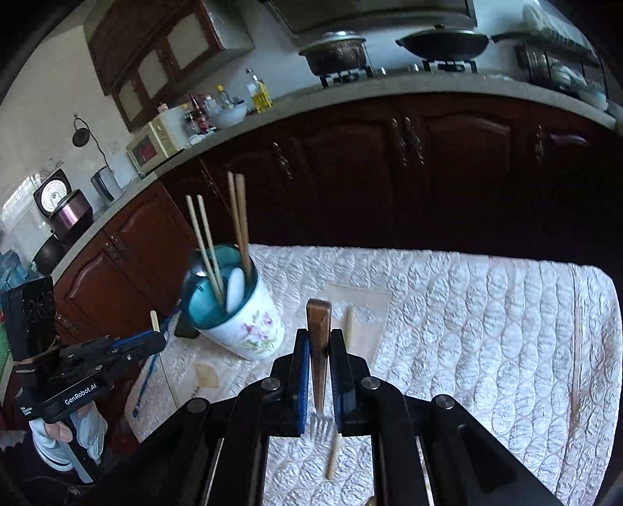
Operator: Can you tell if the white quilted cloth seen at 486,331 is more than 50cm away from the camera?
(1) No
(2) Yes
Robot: (1) No
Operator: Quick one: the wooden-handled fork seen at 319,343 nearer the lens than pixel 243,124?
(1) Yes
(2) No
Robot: (1) Yes
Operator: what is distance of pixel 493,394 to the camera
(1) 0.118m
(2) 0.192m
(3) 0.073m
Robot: (2) 0.192m
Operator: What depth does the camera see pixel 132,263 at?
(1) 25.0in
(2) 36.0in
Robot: (2) 36.0in
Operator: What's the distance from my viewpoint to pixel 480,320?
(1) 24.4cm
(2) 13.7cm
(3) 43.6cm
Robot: (1) 24.4cm
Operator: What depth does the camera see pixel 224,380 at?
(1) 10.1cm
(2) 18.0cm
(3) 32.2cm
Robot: (3) 32.2cm
